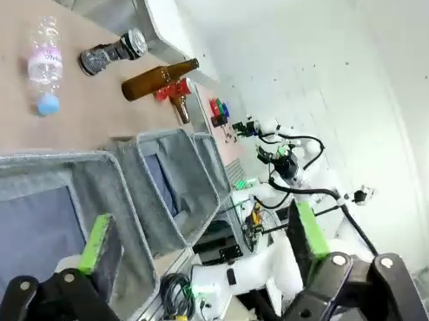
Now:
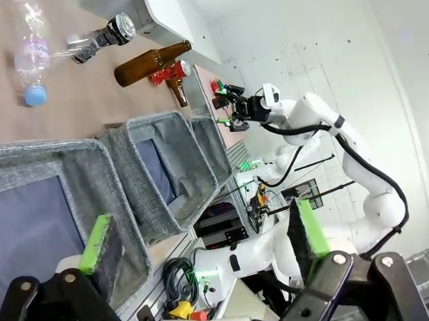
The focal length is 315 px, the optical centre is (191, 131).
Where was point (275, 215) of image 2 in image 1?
[269, 234]
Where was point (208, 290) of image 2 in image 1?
[205, 305]
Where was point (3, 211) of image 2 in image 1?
[14, 218]
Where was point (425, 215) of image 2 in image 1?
[418, 236]
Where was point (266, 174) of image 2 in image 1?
[261, 193]
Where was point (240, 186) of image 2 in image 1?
[236, 205]
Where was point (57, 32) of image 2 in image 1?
[69, 43]
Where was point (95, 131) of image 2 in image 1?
[103, 144]
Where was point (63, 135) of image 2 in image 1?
[75, 146]
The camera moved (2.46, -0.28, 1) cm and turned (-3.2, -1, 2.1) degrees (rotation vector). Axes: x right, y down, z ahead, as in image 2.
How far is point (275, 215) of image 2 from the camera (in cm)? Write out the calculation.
In image 1: (269, 234)
Lens distortion: too large to triangulate
Depth by eye ≈ 254.4 cm
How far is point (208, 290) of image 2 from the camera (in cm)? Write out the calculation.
In image 1: (205, 305)
Lens distortion: too large to triangulate
Depth by eye ≈ 95.1 cm
